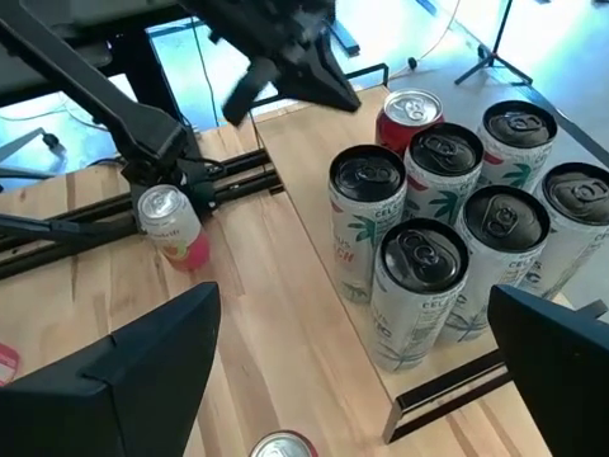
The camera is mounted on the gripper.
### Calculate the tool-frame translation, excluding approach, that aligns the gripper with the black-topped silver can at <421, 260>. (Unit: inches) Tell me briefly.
Go 1.8 inches to the right and 2.0 inches down.

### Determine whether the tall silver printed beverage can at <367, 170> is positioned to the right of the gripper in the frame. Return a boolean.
True

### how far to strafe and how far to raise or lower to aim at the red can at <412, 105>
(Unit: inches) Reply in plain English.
2.8 inches to the right and 1.1 inches up, then it's aligned.

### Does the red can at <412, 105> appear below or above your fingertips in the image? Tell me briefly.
In the image, the red can at <412, 105> is above the fingertips.

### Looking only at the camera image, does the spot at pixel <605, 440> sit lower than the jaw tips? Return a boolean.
True.

